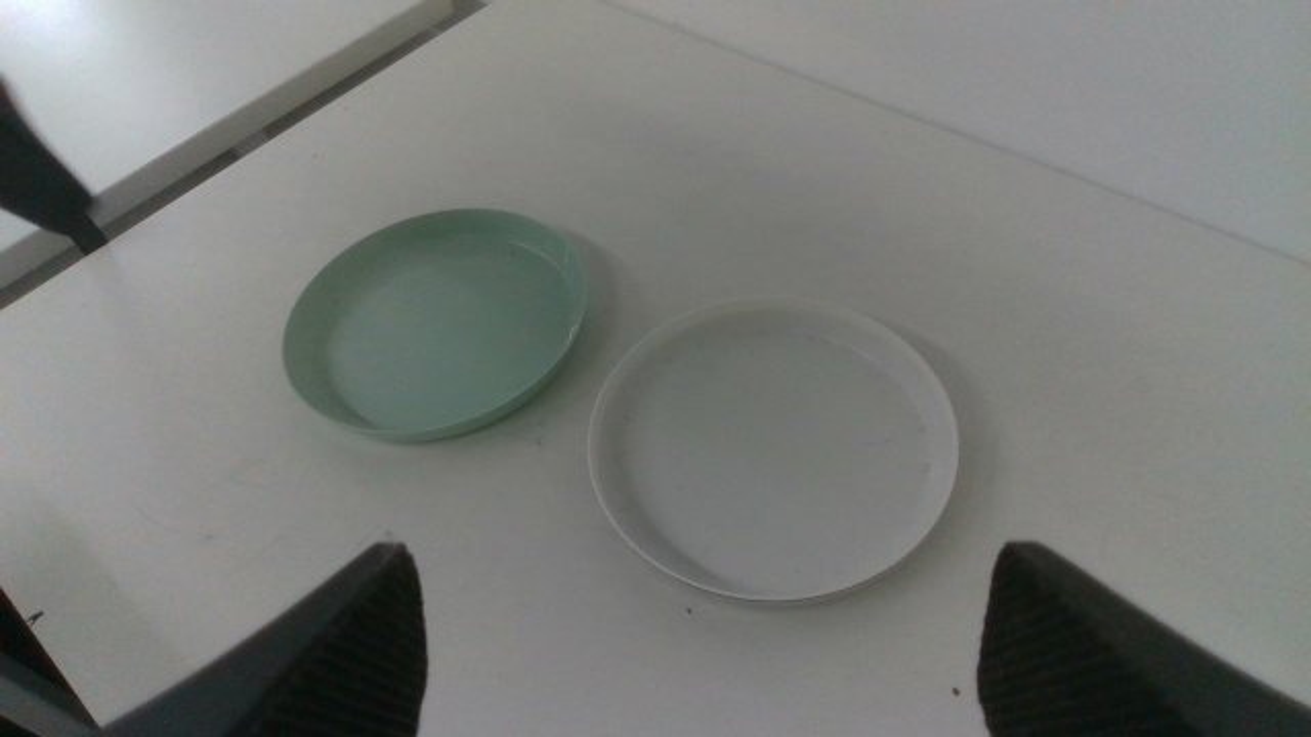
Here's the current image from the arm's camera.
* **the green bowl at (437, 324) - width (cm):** 18.8
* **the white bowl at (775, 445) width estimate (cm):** 18.8
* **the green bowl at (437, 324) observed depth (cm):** 58.4
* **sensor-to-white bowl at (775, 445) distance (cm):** 49.2
